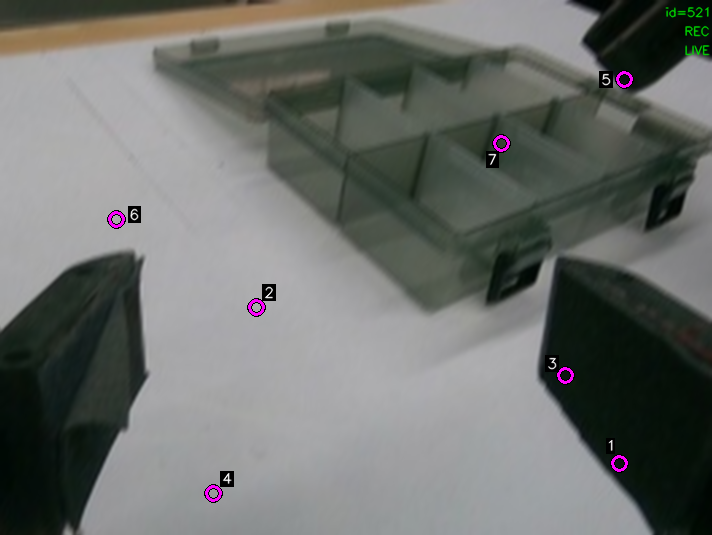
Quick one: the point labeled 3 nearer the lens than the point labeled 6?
Yes
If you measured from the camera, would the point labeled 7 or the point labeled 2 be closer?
point labeled 2
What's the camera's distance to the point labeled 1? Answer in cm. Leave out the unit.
8.7
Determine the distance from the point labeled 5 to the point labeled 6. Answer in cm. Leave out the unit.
22.6
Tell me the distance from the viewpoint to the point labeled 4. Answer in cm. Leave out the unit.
16.6
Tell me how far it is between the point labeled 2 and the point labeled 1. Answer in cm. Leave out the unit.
15.9
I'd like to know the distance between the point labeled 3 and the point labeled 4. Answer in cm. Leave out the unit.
11.2
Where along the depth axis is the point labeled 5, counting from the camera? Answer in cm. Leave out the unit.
25.7
